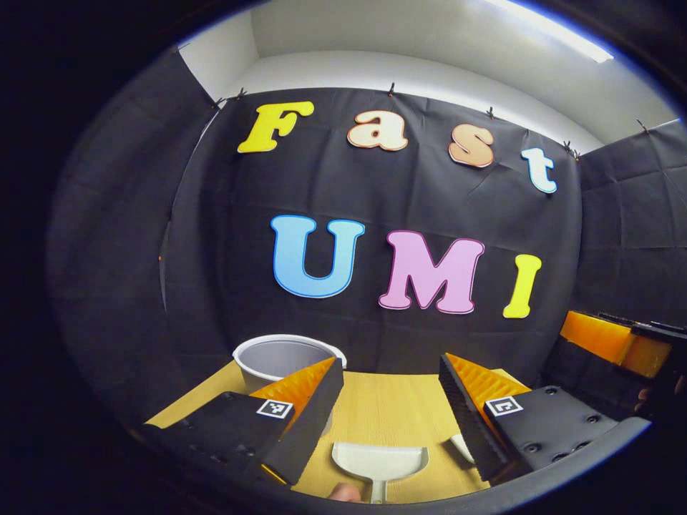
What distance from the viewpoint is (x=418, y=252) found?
1.687 feet

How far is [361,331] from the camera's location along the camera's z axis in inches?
20.92

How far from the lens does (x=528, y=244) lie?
485 millimetres

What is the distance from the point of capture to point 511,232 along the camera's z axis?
1.606ft

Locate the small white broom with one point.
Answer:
[461,447]

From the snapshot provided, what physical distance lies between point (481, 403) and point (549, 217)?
0.737 metres

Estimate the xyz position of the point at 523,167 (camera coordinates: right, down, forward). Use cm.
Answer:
(52.1, -32.2, 47.8)

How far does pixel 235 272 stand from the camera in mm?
544

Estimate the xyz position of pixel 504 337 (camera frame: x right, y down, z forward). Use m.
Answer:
(0.447, 0.264, 0.497)

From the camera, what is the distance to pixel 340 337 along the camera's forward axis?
534 mm

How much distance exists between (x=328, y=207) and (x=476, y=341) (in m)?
0.553

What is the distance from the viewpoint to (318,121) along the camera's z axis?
1.701 feet

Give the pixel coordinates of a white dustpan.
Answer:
(378,461)

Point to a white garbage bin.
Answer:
[283, 357]

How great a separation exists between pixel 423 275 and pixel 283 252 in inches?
13.29

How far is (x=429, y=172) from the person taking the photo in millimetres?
500

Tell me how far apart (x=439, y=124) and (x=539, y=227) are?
17.65 inches

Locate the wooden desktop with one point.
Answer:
(393,408)
